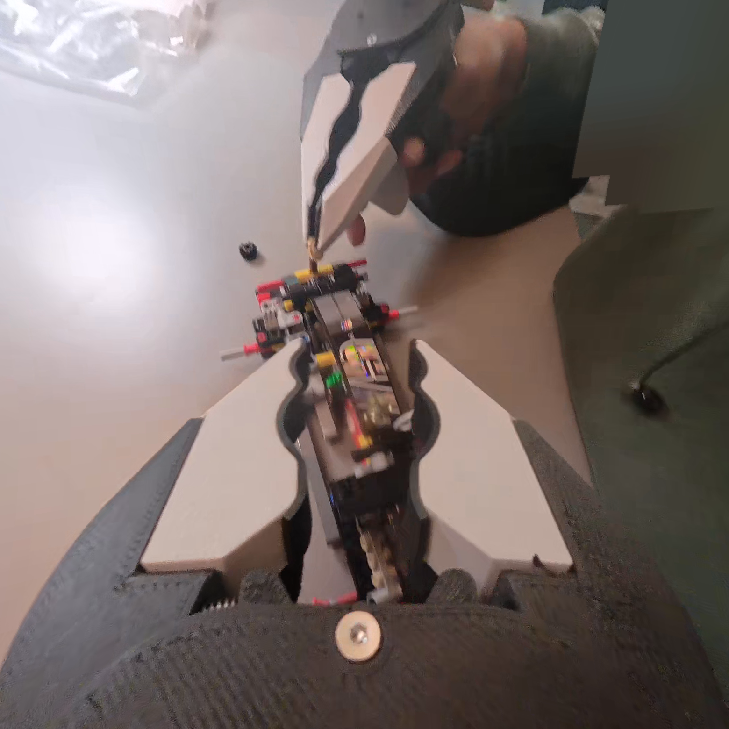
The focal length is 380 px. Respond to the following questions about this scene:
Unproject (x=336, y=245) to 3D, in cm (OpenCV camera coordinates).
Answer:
(-2.4, -9.5, 30.7)

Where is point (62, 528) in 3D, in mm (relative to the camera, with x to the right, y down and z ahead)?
(-161, 87, 194)

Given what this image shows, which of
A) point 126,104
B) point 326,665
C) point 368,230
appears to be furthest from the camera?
point 126,104

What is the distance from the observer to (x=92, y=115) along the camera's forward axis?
1.141 feet

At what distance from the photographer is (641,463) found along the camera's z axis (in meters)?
0.20

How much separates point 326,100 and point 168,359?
0.18m

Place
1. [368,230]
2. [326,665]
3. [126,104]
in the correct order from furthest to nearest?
[126,104] → [368,230] → [326,665]

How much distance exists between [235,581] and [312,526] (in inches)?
6.16

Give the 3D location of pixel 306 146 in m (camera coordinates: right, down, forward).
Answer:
(-0.034, -0.125, 0.223)

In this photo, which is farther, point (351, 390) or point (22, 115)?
point (22, 115)

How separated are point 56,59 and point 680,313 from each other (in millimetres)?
554

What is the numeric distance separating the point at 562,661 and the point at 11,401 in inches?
11.63

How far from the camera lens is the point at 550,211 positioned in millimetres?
354

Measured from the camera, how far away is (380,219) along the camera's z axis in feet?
1.07

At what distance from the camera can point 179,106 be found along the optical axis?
0.37 m

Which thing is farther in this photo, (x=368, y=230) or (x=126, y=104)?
(x=126, y=104)

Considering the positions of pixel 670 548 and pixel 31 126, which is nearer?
pixel 670 548

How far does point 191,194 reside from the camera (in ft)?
1.04

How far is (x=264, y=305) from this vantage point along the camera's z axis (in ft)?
0.79

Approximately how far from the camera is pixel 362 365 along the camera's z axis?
0.656ft

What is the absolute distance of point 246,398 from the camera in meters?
0.10

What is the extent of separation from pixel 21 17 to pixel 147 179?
0.789 ft

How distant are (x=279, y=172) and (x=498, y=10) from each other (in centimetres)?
48.9
